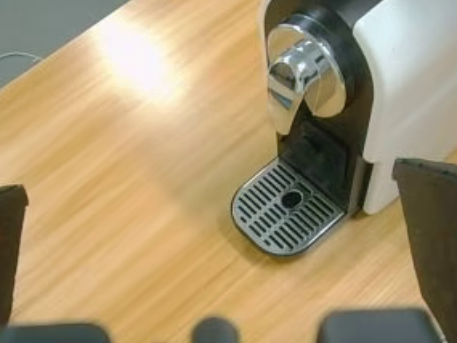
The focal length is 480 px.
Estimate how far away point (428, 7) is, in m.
0.255
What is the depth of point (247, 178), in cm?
46.4
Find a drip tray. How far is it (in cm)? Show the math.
Position in the image: (278, 209)
Edge pixels: (252, 179), (313, 241)
Span in the image = √((313 − 252)² + (241 − 179)²) = 87 px
Actual span ≈ 7.9 cm
Distance = focal length × actual span ÷ span in the image = 480 × 7.9 ÷ 87 = 43.6 cm
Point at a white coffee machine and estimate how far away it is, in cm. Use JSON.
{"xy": [400, 36], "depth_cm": 25.3}
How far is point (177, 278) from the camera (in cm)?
43.0
